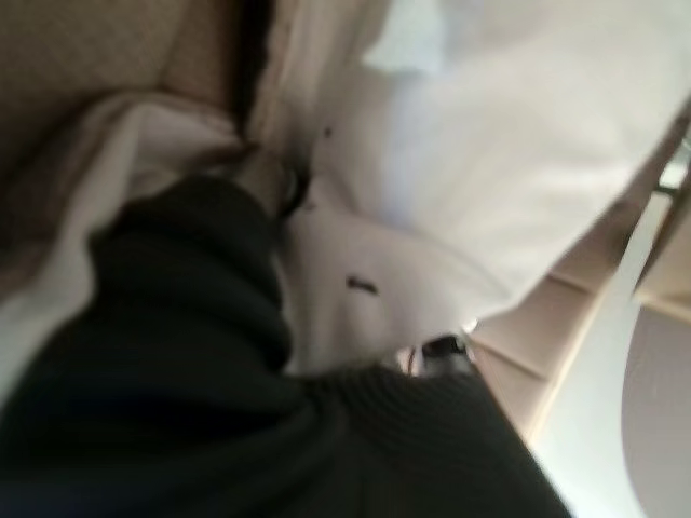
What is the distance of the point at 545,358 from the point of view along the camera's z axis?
2.041 feet
